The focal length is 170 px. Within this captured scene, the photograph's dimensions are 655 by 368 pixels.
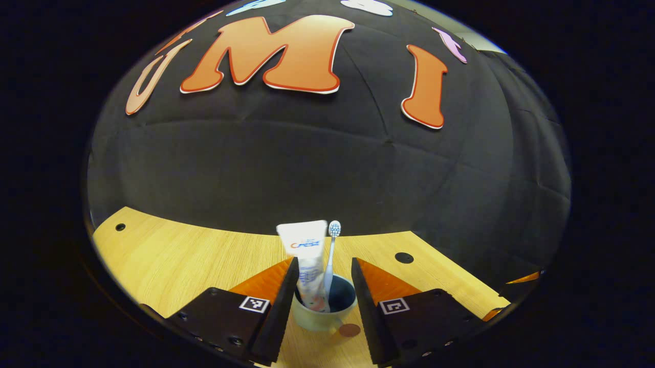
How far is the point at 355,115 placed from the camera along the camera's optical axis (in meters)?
0.318

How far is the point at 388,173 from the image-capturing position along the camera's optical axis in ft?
1.304

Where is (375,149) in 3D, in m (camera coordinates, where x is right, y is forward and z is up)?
(0.113, 0.362, 0.099)

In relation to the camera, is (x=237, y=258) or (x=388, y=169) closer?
(x=237, y=258)

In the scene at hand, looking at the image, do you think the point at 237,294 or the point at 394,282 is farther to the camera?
the point at 394,282

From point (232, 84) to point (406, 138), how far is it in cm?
43.2

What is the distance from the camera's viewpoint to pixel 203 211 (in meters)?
0.344

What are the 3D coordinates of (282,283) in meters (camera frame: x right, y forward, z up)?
(-0.031, 0.092, -0.077)

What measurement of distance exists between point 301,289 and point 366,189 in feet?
1.024

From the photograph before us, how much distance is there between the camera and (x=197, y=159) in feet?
0.934

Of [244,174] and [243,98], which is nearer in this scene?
[243,98]

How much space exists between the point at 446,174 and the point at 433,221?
0.719 ft

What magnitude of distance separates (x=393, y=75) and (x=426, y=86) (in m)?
0.111

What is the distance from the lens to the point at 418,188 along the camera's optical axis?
444 millimetres

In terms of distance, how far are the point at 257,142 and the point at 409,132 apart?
0.362m

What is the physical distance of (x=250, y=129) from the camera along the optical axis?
289mm

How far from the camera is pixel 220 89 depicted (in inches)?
9.07

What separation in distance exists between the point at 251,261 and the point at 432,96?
0.670 metres

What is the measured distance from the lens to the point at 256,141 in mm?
304

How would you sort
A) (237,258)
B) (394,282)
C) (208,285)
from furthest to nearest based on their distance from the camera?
(237,258)
(208,285)
(394,282)

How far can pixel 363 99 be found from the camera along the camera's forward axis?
305mm

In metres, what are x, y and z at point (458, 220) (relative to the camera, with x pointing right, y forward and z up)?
(0.631, 0.585, -0.184)

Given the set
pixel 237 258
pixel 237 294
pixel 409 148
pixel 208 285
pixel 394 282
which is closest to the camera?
pixel 237 294
